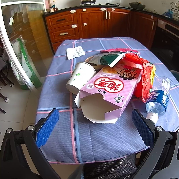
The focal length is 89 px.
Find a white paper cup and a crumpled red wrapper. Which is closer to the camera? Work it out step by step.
White paper cup: pixel (80, 76), depth ≈ 24.0 cm
Crumpled red wrapper: pixel (143, 69), depth ≈ 20.0 cm
Compare the depths: 20.0 < 24.0
Answer: crumpled red wrapper
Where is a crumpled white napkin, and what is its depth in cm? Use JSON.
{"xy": [75, 52], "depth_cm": 43.3}
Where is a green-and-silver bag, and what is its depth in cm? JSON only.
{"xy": [106, 59], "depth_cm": 26.4}
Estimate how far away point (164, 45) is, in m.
0.614
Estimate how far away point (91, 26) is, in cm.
102.8
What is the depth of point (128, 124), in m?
0.201
